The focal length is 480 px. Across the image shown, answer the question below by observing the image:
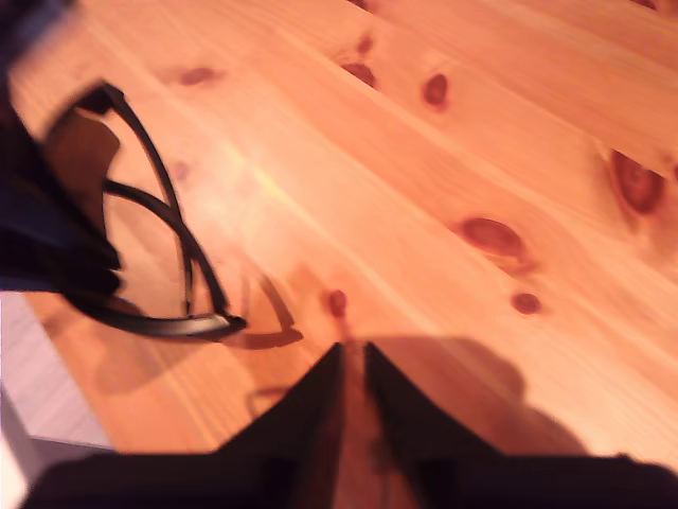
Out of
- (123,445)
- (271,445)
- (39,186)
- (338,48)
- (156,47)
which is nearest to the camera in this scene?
(271,445)

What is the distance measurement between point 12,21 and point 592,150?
27.1 centimetres

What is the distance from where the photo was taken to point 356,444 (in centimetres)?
24.7

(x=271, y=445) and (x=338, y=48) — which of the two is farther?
(x=338, y=48)

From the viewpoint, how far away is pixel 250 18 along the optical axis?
0.384 m

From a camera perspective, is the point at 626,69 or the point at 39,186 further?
the point at 626,69

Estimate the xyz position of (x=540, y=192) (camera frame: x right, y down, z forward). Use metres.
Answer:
(0.109, -0.036, 0.270)

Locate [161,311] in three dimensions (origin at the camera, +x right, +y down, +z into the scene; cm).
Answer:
(-11.8, 3.4, 30.7)

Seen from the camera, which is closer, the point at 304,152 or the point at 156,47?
the point at 304,152

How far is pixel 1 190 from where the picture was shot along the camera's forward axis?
0.472 feet

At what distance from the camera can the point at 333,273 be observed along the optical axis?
0.936 feet

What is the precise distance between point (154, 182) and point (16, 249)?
164mm

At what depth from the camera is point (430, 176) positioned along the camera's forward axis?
0.958 feet

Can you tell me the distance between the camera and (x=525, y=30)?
31.2 centimetres

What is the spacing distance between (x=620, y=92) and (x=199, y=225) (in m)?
0.272

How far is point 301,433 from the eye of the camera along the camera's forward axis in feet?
0.277

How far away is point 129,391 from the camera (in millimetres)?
292

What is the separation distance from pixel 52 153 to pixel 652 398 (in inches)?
11.50

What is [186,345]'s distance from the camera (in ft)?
0.961

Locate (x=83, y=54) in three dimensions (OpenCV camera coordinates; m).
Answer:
(-0.231, -0.178, 0.423)

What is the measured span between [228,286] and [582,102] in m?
0.240

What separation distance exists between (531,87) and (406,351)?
17.9cm

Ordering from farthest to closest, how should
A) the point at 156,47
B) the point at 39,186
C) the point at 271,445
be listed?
the point at 156,47, the point at 39,186, the point at 271,445
